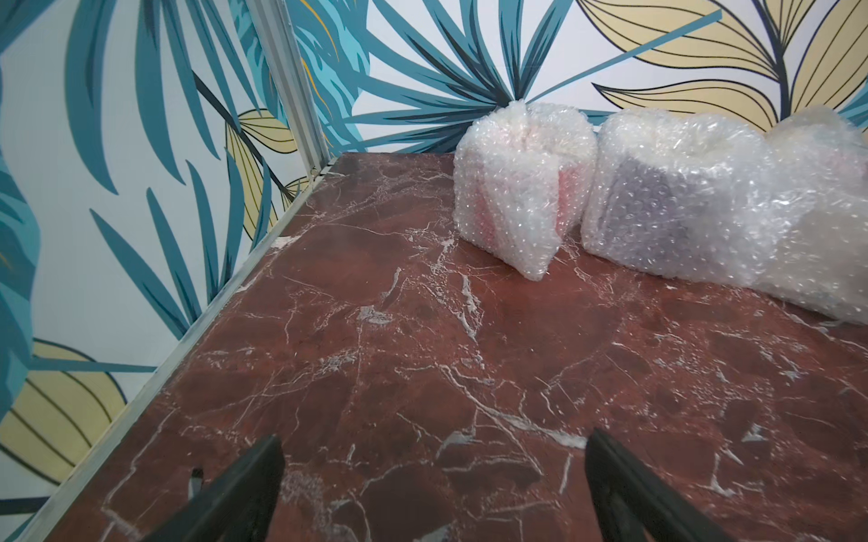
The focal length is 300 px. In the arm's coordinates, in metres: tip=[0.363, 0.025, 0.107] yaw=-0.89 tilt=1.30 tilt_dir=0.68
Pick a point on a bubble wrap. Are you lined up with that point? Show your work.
Bubble wrap: pixel (540, 207)
Spot straight below the gripper: (435, 517)
Offset right in the image ≈ 0.072 m
Offset up in the image ≈ 0.136 m
Image right, in the arm's axes = (cos(yaw), sin(yaw)) = (cos(-0.89), sin(-0.89)) = (0.629, -0.777)
Image up, in the arm's axes = (-sin(yaw), cos(yaw)) = (0.777, 0.629)
Move = offset right × image right + offset up × image up = 0.072 × (0.629, -0.777) + 0.136 × (0.777, 0.629) = (0.151, 0.030) m
New position = tip + move = (0.363, 0.025) + (0.151, 0.030) = (0.514, 0.055) m
Length of the move = √(0.151² + 0.030²) = 0.154 m
Lined up (within 0.02 m)? 0.154 ≥ 0.02, so no
